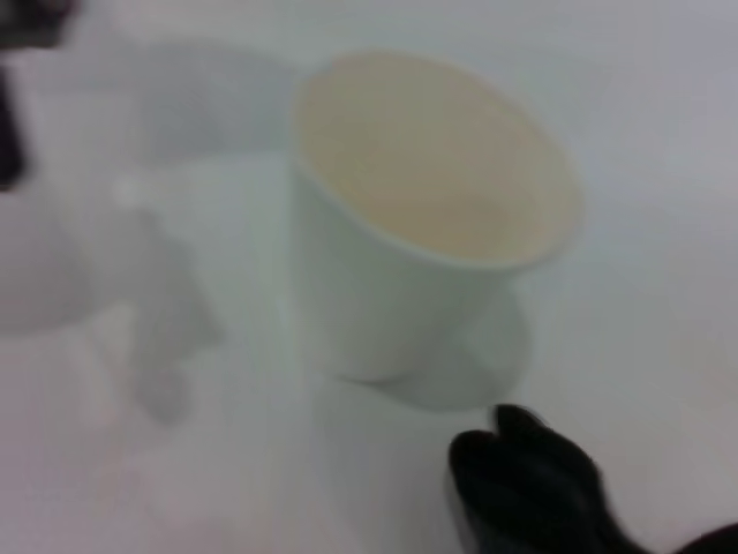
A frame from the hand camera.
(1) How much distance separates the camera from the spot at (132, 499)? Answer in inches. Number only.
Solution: 7.8
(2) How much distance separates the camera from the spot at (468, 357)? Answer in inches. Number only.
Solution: 10.1
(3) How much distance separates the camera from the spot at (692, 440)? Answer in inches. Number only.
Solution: 10.6
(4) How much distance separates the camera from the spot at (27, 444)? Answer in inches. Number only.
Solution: 7.8
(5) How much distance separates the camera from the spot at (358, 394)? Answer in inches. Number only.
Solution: 9.3
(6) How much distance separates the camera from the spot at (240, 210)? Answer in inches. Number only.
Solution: 10.2
